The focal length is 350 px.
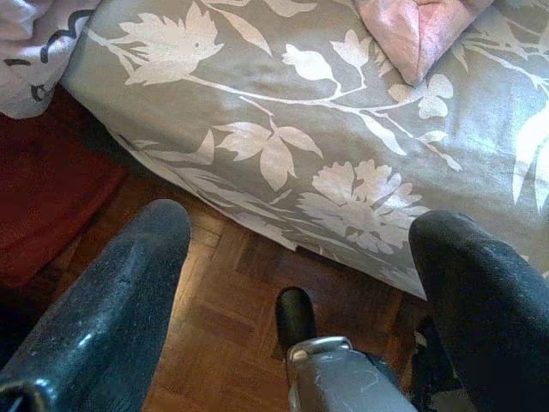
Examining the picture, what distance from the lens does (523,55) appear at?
277mm

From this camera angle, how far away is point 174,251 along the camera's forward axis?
85 mm

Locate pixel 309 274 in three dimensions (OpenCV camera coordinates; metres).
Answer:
(0.063, 0.133, 0.664)

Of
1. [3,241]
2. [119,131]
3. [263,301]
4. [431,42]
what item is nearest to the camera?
[431,42]

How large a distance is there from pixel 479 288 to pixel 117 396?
7.3cm

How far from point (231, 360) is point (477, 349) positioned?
0.64 metres

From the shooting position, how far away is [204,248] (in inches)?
26.18

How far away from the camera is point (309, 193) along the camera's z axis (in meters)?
0.31

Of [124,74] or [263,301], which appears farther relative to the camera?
[263,301]

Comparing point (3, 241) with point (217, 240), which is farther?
point (217, 240)

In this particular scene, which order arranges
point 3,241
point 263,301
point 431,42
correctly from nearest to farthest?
point 431,42, point 3,241, point 263,301

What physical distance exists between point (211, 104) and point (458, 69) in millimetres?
200

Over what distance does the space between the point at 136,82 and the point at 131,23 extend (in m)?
0.04

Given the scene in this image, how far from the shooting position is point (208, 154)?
0.992ft

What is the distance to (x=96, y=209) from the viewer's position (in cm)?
65.3

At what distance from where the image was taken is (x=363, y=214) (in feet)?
0.99

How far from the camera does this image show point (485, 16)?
0.920 ft

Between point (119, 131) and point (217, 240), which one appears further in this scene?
point (217, 240)

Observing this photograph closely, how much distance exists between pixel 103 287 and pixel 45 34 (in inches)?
10.70

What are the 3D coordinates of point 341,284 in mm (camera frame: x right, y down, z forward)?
(125, 152, 663)

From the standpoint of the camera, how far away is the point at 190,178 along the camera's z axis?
36.9cm

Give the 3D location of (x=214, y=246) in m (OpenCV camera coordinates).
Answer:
(-0.118, 0.081, 0.666)

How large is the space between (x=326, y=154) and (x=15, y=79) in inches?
9.72
